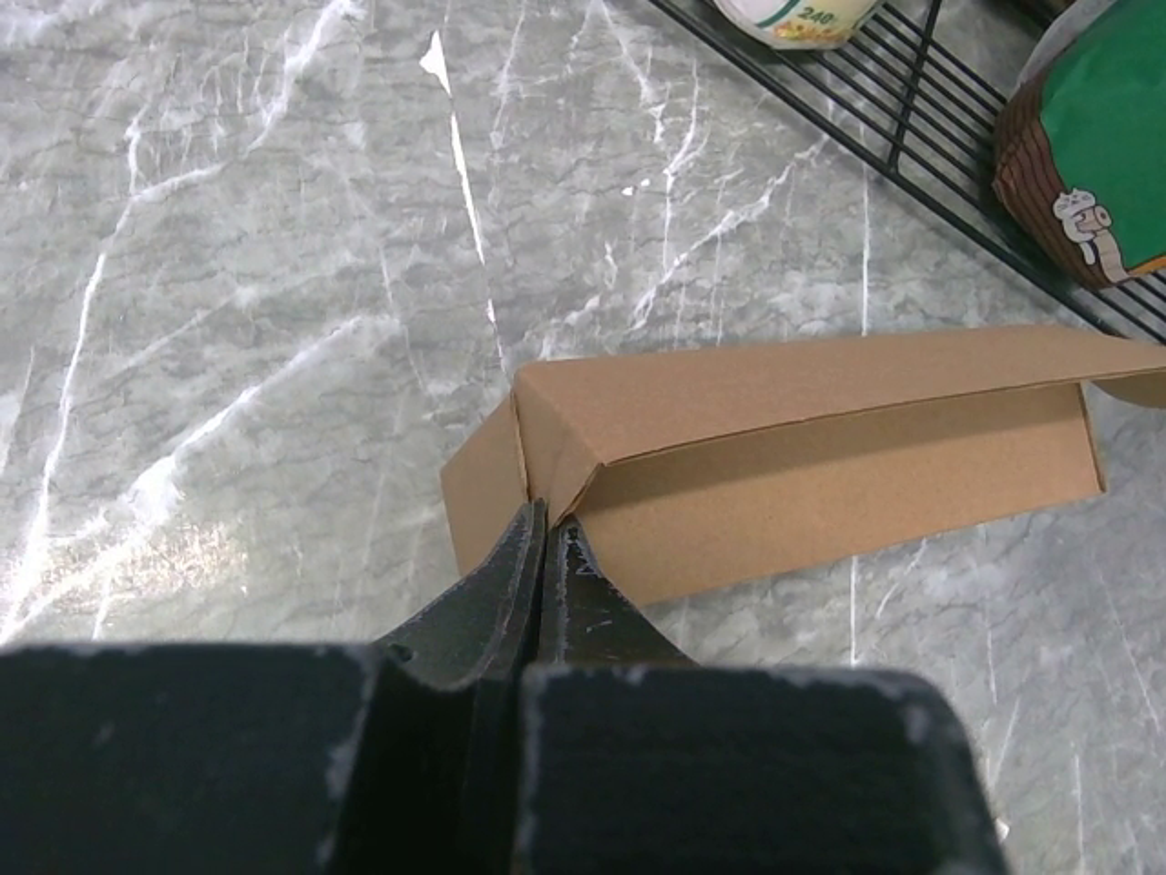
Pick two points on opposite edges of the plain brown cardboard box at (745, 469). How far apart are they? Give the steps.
Real size ~ 19.4 cm
Edges: (445, 494), (1092, 442)
Size in pixels = sqrt((1092 - 445)**2 + (494 - 442)**2) = 649 px
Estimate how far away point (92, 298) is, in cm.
21.4
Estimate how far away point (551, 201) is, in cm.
28.2
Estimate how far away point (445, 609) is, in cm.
9.2
